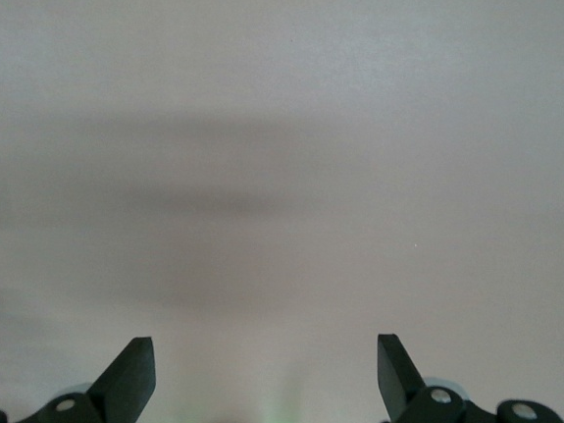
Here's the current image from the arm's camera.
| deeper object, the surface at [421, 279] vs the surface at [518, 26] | surface at [421, 279] |
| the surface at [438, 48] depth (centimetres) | 47.7 |
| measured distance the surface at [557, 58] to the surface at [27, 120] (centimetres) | 71.6 |
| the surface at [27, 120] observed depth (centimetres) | 53.0 |
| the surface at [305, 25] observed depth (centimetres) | 47.6 |
